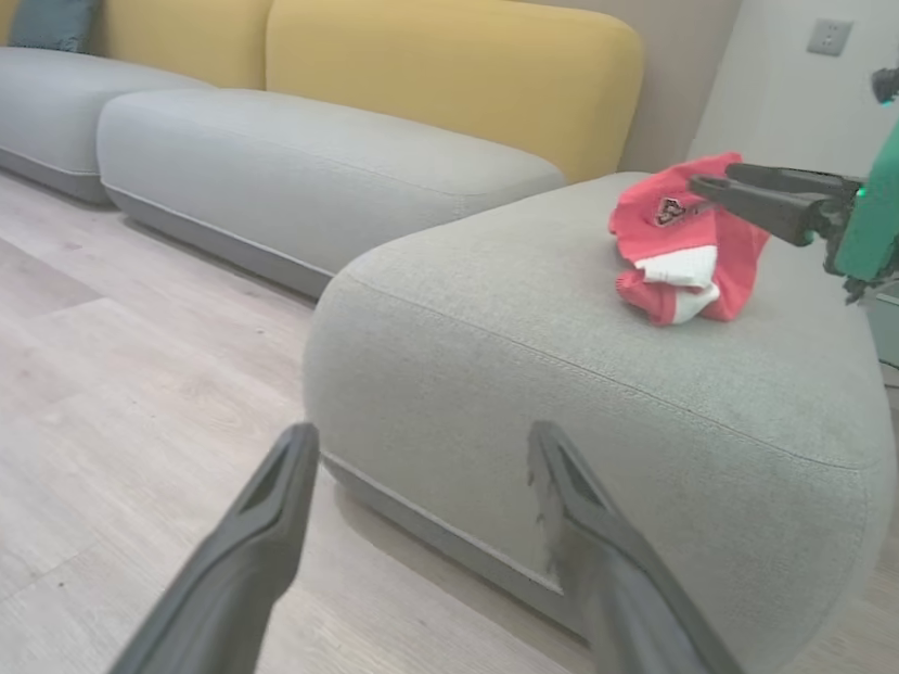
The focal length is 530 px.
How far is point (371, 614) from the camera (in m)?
0.613
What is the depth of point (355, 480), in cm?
65.8
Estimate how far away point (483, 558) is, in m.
0.589
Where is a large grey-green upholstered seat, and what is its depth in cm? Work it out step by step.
Position in the image: (563, 359)
Edge pixels: (333, 279), (887, 528)
Size in pixels = √((887 - 333)² + (528 - 279)²) = 607 px
Real size ≈ 55.2 cm
Depth = focal length × real size / size in pixels = 530 × 55.2 / 607 = 48.2 cm
